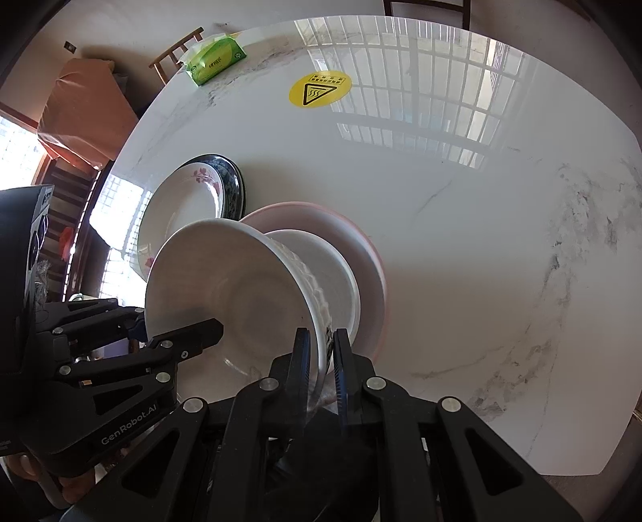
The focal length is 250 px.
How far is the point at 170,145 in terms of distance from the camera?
37.6 cm

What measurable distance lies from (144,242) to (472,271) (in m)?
0.408

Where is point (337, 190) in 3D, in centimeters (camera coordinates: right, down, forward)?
(1.9, -8.8, 25.5)

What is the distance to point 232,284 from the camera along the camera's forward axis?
15.9 centimetres

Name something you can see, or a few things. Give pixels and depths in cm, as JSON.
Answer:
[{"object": "pink plate", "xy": [352, 240], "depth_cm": 16.1}]

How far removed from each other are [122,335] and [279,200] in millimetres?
213

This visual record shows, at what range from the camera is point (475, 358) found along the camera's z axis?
0.189m

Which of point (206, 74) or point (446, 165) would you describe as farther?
point (206, 74)

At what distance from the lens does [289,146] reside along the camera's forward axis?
284 millimetres

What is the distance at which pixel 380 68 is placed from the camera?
0.272m

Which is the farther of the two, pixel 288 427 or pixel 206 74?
pixel 206 74

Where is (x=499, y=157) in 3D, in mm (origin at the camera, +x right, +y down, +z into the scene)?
(207, -134, 207)

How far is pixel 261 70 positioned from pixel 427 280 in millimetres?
467

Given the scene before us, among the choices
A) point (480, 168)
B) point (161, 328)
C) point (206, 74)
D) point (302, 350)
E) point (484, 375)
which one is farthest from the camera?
point (206, 74)

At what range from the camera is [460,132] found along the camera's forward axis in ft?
0.738

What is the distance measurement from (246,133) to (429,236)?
290mm

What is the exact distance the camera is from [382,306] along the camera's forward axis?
0.489 ft

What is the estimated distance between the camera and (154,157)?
1.276 ft
